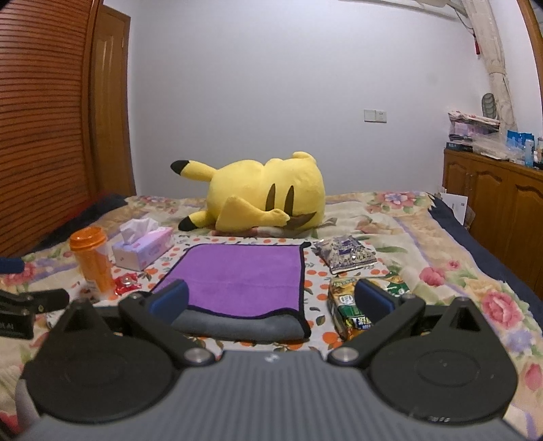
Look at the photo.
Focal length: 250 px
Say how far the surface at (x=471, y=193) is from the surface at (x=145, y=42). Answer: 2.80 meters
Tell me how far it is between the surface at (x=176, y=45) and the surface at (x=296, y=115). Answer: 1.18 meters
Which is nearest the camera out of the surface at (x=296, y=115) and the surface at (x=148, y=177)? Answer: the surface at (x=296, y=115)
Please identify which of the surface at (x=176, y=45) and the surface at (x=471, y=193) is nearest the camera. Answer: the surface at (x=471, y=193)
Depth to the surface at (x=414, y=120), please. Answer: 1.55 meters
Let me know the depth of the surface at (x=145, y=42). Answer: 1.56 meters
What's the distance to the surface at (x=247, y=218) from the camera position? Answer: 0.72 meters
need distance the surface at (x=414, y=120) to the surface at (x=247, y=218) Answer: 1.59 meters
